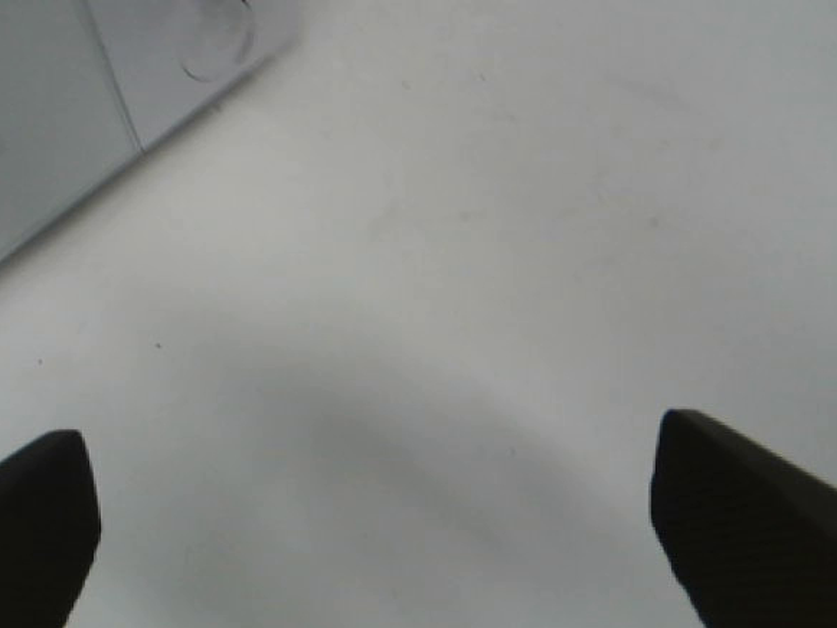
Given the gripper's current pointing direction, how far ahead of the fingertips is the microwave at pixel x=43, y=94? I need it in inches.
6 in from the fingertips.

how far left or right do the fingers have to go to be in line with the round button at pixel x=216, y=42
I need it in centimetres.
I'd say 6 cm to the left.

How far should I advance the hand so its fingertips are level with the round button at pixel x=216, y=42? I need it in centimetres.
About 21 cm, forward only.

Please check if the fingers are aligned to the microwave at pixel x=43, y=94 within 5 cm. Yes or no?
no

